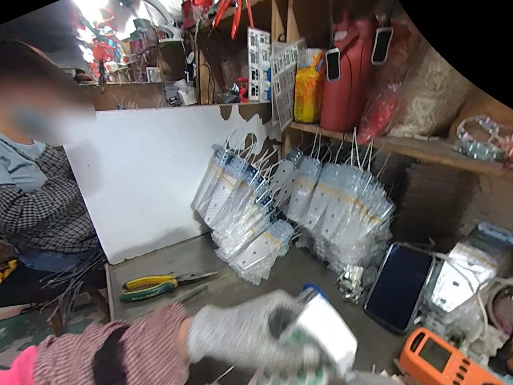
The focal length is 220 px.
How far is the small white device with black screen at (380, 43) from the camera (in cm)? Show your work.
Edges: (386, 26), (377, 65)
Real size ≈ 7.0 cm
Apparent size = √((386 - 377)² + (65 - 26)²) = 40 px
Distance = focal length × real size / apparent size = 220 × 7.0 / 40 = 38.5 cm
